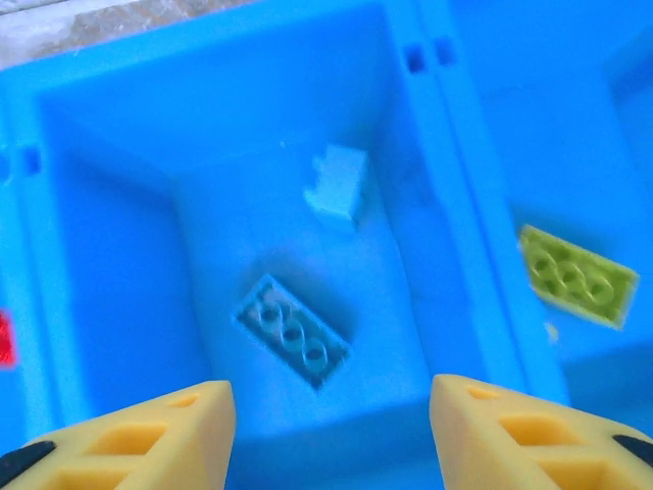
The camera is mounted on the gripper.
Which edge of the photo, left or right, is the green brick seen at (572, 278) farther from?
(A) left
(B) right
(A) left
Seen by the camera, which item is not farther left, the light blue lego seen at (334, 201) or the green brick seen at (572, 278)?
(A) the light blue lego
(B) the green brick
(B) the green brick
Scanning the photo from top to bottom, do you reach the light blue lego seen at (334, 201) before the green brick seen at (572, 278)?
(A) yes
(B) no
(A) yes
